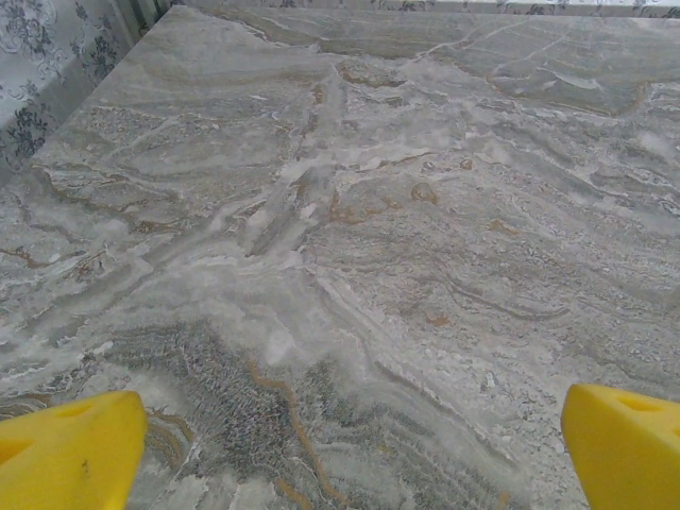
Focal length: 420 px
1. which of pixel [20, 124] and pixel [47, 159] does the camera see from farther away
Pixel [20, 124]
2. How much is the distance from pixel [20, 124] to pixel [248, 384]?
Around 30 centimetres
3. From the camera's point of view, how much farther is pixel [328, 219] than pixel [248, 384]?
Around 5 centimetres
4. pixel [582, 98] further than 10 centimetres from cam
Answer yes or no.
Yes
5. I want to know how far pixel [420, 277] is from pixel [444, 409].
Around 6 centimetres
6. Which of the two, pixel [420, 277] or pixel [444, 409], is further from the camera?
Pixel [420, 277]
